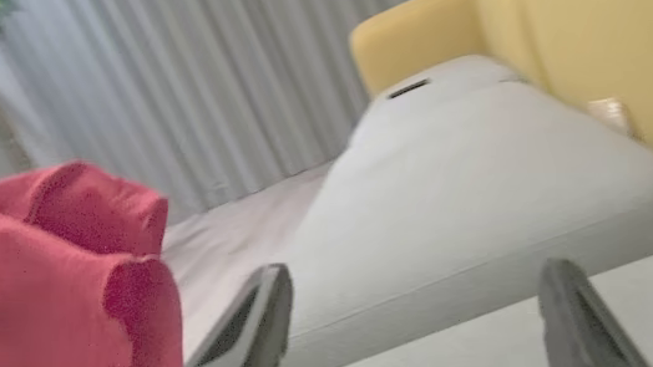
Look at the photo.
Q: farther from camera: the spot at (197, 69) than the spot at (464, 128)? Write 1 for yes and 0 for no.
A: 1
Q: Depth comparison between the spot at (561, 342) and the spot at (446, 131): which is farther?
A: the spot at (446, 131)
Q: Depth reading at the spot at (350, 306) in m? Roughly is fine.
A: approx. 0.7 m
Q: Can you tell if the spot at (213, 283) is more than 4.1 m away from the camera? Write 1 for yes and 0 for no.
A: 0
